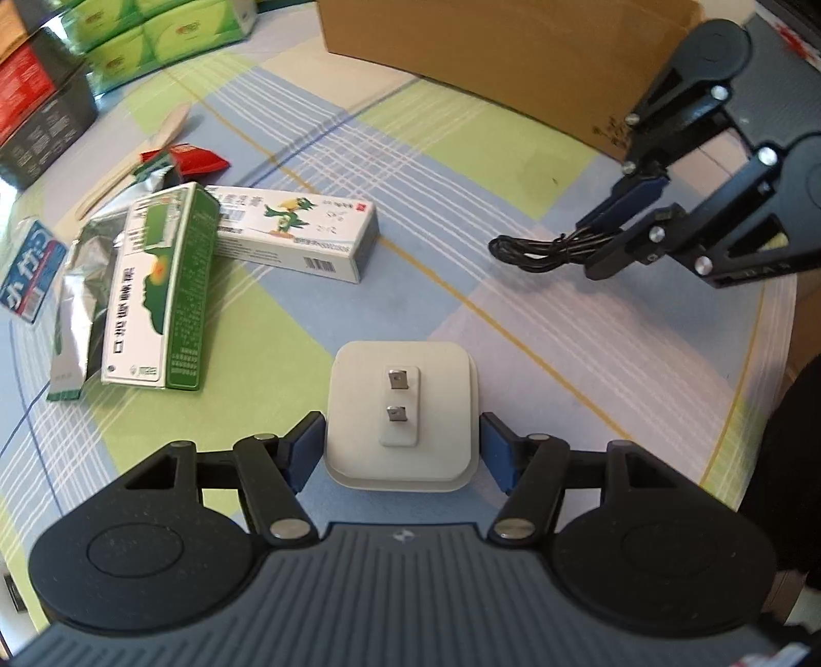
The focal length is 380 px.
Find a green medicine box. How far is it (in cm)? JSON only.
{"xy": [158, 292], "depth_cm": 17.0}
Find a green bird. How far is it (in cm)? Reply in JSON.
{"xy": [292, 231], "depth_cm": 20.0}
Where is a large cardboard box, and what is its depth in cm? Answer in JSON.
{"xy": [513, 52], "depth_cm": 22.2}
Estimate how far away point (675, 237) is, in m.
0.124
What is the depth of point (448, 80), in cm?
28.5
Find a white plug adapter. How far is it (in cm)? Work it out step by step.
Location: (401, 418)
Edge pixels: (326, 415), (477, 417)
Size in pixels = sqrt((477 - 326)^2 + (417 - 415)^2) = 151 px
Physical size: about 5.8 cm
Distance = focal length * physical size / size in pixels = 380 * 5.8 / 151 = 14.6 cm
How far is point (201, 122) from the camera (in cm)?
29.1
